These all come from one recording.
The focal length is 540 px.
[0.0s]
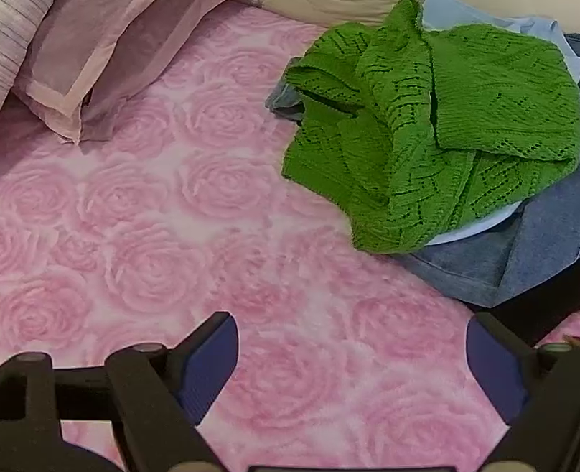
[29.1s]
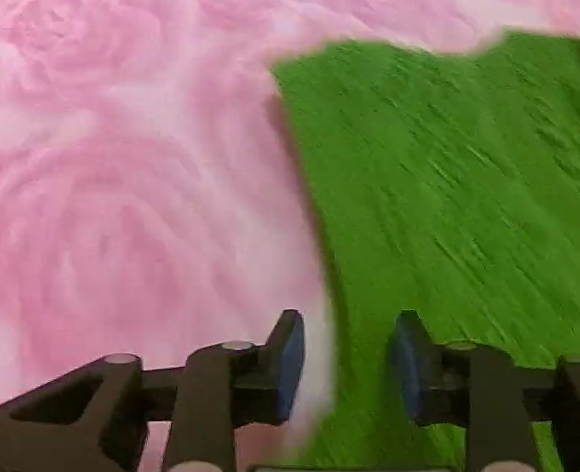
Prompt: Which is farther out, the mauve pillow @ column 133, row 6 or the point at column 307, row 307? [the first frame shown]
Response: The mauve pillow @ column 133, row 6 is more distant.

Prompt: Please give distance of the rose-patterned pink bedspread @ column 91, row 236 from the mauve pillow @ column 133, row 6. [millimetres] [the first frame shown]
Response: Best guess: 326 mm.

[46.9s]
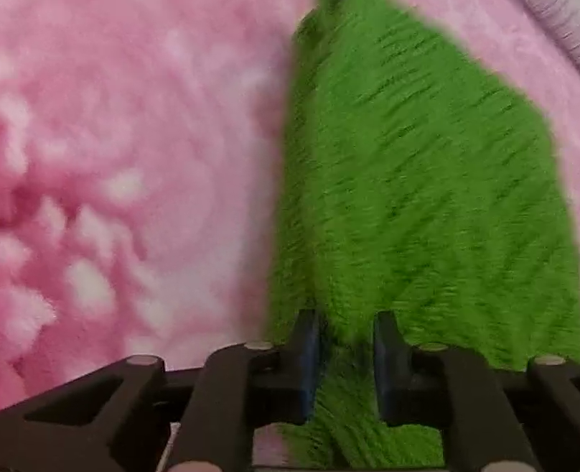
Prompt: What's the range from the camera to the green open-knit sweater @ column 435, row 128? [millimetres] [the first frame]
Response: I'd say 533 mm.

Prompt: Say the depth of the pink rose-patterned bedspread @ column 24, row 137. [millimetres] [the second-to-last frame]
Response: The depth is 188 mm.

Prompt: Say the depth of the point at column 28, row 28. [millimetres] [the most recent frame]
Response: 180 mm from the camera.

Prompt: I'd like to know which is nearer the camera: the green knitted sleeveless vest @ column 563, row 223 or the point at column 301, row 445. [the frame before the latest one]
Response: The point at column 301, row 445 sits closer.

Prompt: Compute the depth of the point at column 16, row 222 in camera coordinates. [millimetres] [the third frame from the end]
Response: Maybe 651 mm.

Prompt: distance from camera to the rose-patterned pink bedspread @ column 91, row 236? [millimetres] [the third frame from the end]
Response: Maybe 637 mm.

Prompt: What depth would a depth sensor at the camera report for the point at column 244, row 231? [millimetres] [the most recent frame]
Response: It's roughly 209 mm from the lens.

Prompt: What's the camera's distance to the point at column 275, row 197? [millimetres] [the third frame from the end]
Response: Its depth is about 659 mm.

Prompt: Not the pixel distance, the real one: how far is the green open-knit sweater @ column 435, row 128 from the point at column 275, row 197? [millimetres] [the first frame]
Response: Around 218 mm, point to point.

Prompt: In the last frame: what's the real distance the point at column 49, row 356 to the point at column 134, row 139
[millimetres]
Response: Straight line: 88 mm.

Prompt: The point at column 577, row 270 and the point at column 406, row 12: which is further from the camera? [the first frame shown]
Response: The point at column 406, row 12.

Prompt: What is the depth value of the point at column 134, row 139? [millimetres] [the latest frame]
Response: Depth: 194 mm.

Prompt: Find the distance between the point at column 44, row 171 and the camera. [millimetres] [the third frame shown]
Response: The camera is 164 mm from the point at column 44, row 171.

